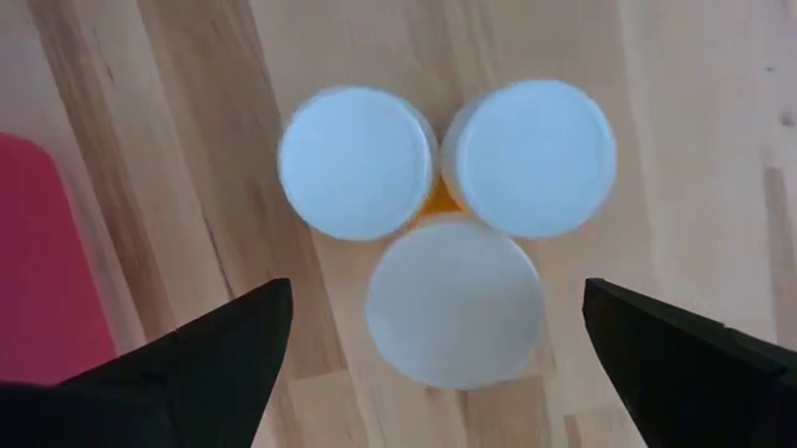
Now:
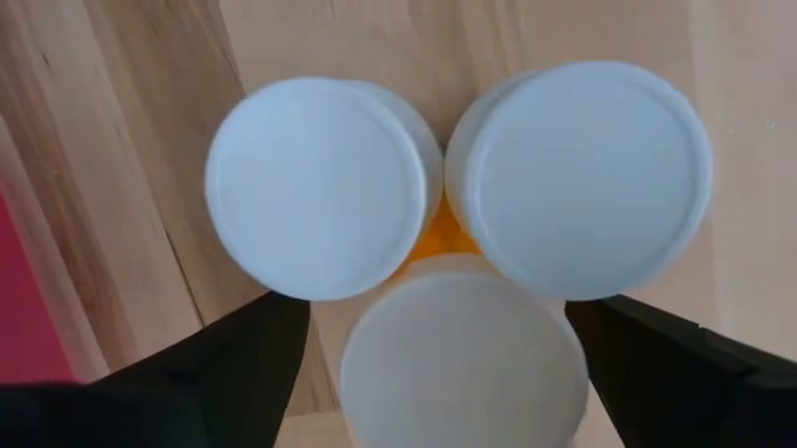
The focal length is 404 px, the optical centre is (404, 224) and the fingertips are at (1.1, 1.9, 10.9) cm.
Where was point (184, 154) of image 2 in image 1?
[224, 149]
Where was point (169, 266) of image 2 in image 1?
[204, 247]
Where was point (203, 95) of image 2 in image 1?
[242, 102]
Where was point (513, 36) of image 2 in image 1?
[489, 55]
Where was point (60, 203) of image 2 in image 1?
[113, 193]
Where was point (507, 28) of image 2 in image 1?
[485, 48]
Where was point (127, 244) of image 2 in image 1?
[169, 227]
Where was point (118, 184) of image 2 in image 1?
[165, 176]
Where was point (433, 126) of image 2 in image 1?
[433, 126]
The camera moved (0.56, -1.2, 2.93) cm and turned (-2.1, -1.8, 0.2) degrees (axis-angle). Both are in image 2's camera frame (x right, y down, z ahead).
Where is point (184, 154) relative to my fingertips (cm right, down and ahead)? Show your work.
In image 1: (224, 149)
Lens distortion: small
Corrected for the turn = (224, 149) rotated by (2.1, 1.8, -0.2) degrees = (237, 135)
Disparity in x = 237 - 184 = 53 px
Pixels from centre = 237 - 404 = -167 px
Depth = (focal length · move right - pixels from centre · move ahead) / disparity = (404 · 0.56 - (-167) · 2.93) / 53 = (226.24 - (-489.31)) / 53 = 715.55 / 53 = 13.5 cm
Right of the camera = (x - centre x) · depth / focal length = (184 - 404) · 13.5 / 404 = -7.4 cm
Down from the camera = (y - centre y) · depth / focal length = (154 - 224) · 13.5 / 404 = -2.3 cm
From the fingertips = (right, down, depth) - fingertips = (-7.4, -2.3, 13.5) - (1.1, 1.9, 10.9) = (-8.5, -4.2, 2.6) cm
Between the fingers? no
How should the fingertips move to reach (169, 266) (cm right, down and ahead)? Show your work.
In image 1: (204, 247)
Lens distortion: small
Corrected for the turn = (204, 247) rotated by (2.1, 1.8, -0.2) degrees = (220, 233)
Disparity in x = 220 - 169 = 51 px
Pixels from centre = 220 - 404 = -184 px
Depth = (focal length · move right - pixels from centre · move ahead) / disparity = (404 · 0.56 - (-184) · 2.93) / 51 = (226.24 - (-539.12)) / 51 = 765.36 / 51 = 15.0 cm
Right of the camera = (x - centre x) · depth / focal length = (169 - 404) · 15.0 / 404 = -8.7 cm
Down from the camera = (y - centre y) · depth / focal length = (266 - 224) · 15.0 / 404 = 1.6 cm
From the fingertips = (right, down, depth) - fingertips = (-8.7, 1.6, 15.0) - (1.1, 1.9, 10.9) = (-9.8, -0.3, 4.1) cm
Between the fingers? no
